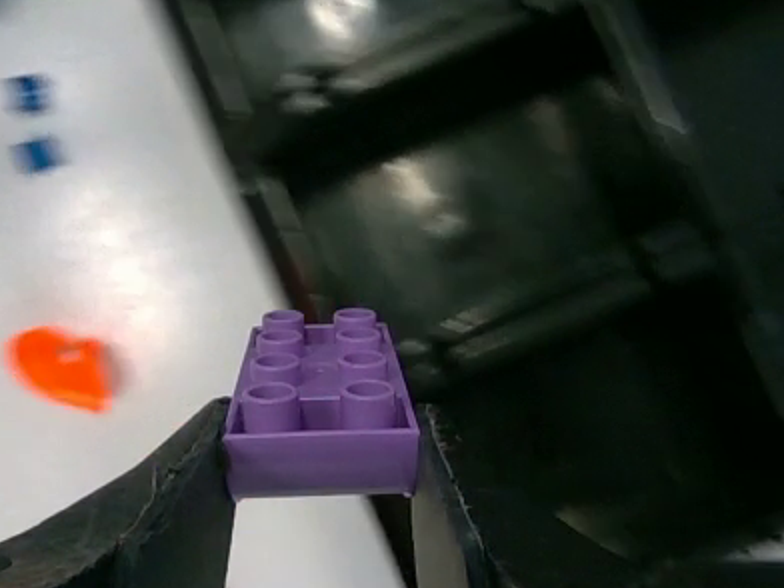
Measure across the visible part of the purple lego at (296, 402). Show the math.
True size ≈ 3.1 cm
Endpoints: (233, 405), (409, 399)
Size in the image = √((409 − 233)² + (405 − 399)²) = 176 px
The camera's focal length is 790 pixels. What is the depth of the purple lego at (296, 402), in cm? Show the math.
Distance from the camera = focal length × true size / size in the image = 790 × 3.1 / 176 = 13.9 cm
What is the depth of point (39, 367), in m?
0.391
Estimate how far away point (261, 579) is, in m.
0.389
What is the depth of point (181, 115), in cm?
40.4
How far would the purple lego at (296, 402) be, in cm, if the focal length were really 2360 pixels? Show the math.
Distance from the camera = focal length × true size / size in the image = 2360 × 3.1 / 176 = 41.6 cm
